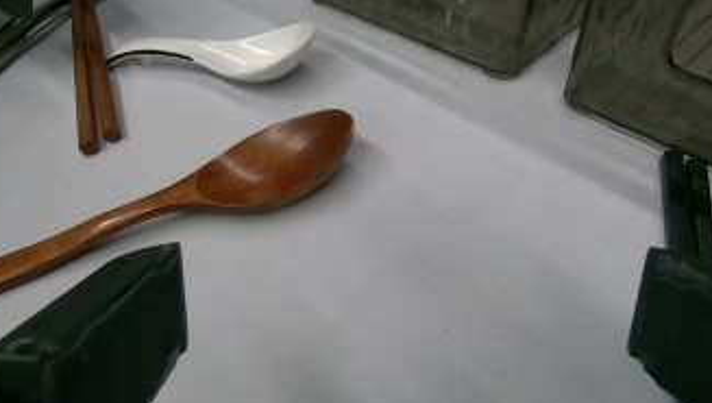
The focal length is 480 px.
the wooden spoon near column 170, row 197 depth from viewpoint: 18.1 centimeters
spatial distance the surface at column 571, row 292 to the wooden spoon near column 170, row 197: 14.6 centimeters
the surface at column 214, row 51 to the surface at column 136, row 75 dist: 5.5 centimeters
